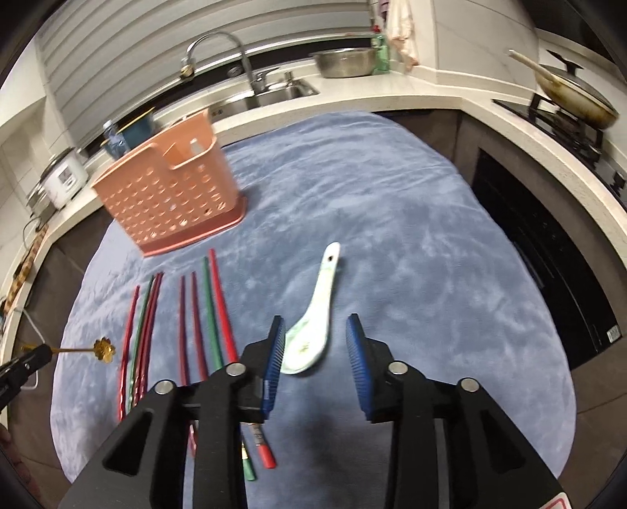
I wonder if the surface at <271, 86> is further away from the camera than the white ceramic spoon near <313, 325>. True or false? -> true
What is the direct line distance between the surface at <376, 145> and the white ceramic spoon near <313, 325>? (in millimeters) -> It's about 325 mm.
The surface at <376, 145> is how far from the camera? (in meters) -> It's about 0.368 m away.
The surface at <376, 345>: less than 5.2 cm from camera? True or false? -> false
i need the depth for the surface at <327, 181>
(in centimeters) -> Somewhere near 31.2 cm.
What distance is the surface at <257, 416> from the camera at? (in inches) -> It's 2.5 in away.
